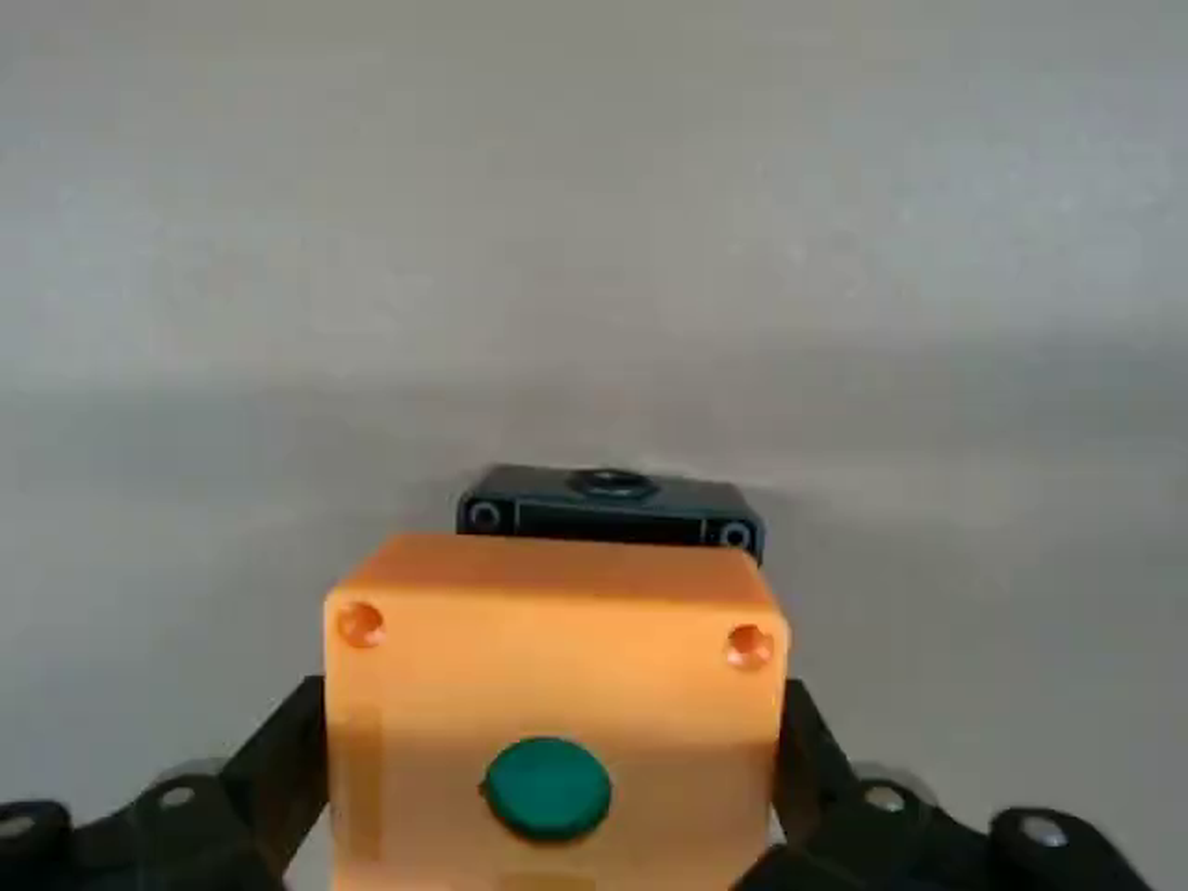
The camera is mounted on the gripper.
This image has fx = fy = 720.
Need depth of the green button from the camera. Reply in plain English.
Estimated at 11.7 centimetres.
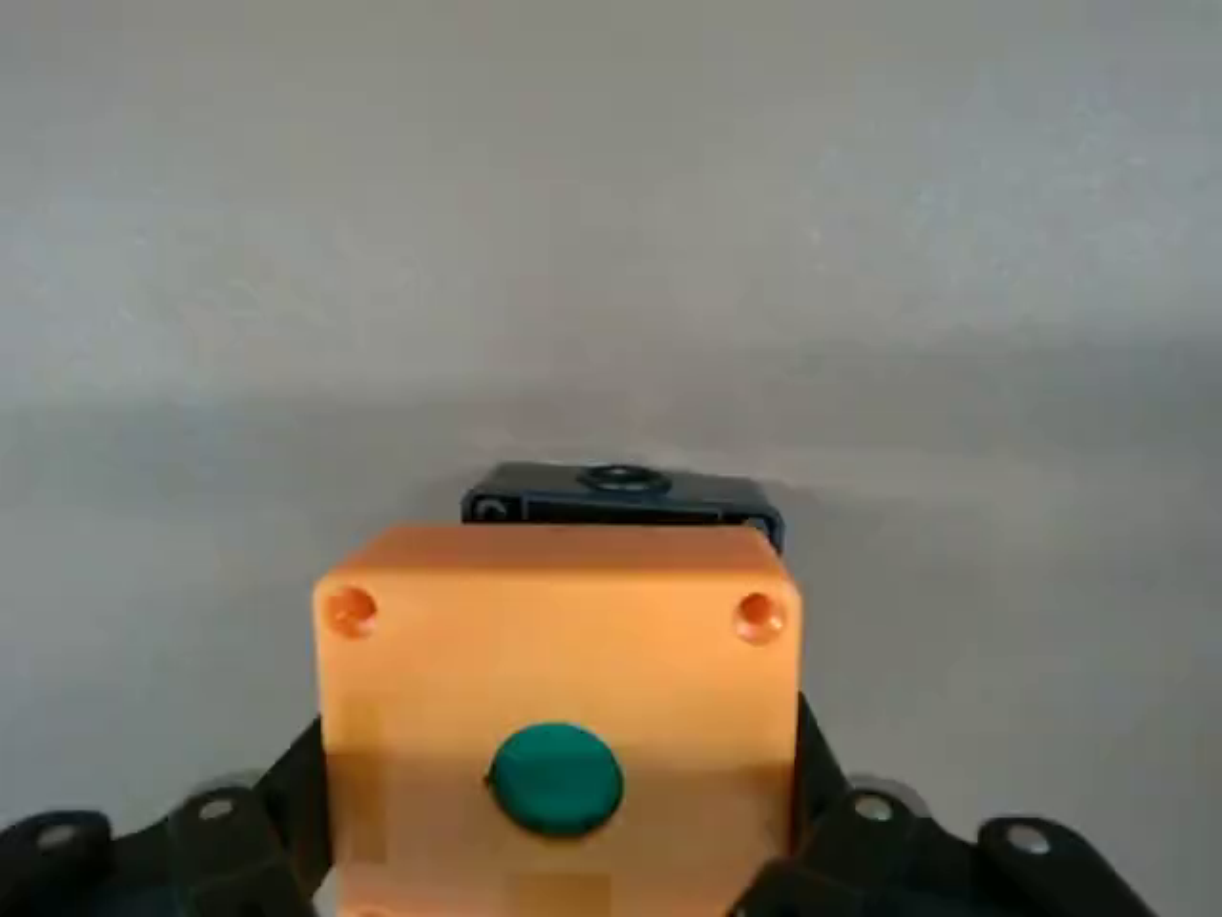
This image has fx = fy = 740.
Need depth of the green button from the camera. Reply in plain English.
Estimated at 11.7 centimetres.
